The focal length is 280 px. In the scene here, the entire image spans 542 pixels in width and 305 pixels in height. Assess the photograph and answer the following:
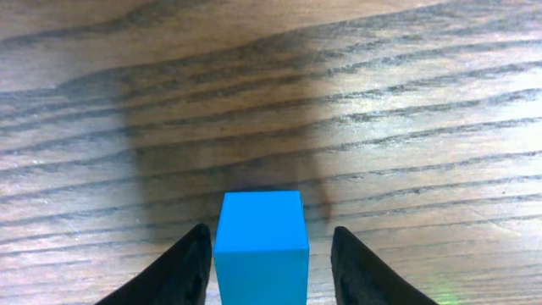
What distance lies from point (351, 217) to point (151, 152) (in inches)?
2.86

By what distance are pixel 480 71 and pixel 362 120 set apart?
3.5cm

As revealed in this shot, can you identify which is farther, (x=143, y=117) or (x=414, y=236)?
(x=414, y=236)

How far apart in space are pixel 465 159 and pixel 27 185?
145 mm

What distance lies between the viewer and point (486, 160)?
9.2 cm

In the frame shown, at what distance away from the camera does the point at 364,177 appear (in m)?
0.093

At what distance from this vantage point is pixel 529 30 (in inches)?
2.93

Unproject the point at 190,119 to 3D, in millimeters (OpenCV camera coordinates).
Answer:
(-23, -11, 82)

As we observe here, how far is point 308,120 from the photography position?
84 millimetres

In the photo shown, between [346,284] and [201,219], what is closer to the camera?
[346,284]

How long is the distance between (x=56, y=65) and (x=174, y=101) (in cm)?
3.2

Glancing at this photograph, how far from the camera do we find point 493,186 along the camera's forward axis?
0.097 meters

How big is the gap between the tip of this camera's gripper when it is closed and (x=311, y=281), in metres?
0.033

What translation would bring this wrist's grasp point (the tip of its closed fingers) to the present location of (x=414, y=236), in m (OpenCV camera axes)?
(0.056, 0.001, 0.007)

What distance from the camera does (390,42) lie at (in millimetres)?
74

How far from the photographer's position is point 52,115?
0.080m

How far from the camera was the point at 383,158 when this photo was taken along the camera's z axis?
90mm

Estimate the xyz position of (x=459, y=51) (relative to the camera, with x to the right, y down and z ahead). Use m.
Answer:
(0.052, -0.029, 0.076)

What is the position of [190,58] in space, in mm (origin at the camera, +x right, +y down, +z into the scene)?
(-21, -26, 74)

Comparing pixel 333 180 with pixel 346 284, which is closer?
pixel 346 284

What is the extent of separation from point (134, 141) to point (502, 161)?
121 millimetres

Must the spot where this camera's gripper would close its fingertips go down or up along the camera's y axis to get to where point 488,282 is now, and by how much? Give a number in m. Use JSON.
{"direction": "down", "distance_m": 0.025}

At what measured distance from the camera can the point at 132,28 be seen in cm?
7.0

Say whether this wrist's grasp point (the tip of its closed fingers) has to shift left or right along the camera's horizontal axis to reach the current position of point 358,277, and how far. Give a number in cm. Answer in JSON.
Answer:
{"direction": "right", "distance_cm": 2.2}

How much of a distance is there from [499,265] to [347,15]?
12.1 centimetres
